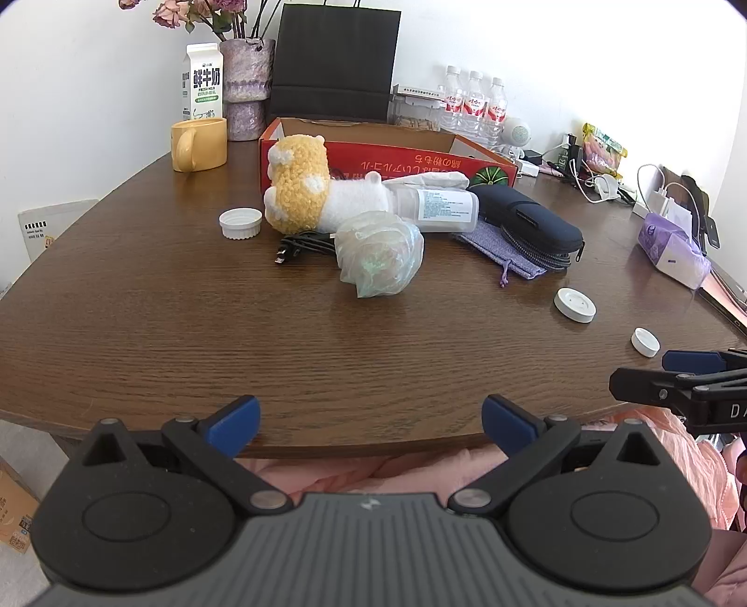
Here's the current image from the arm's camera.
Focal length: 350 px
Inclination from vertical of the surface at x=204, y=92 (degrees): 1°
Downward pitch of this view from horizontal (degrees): 36°
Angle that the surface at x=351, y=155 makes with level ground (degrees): 88°
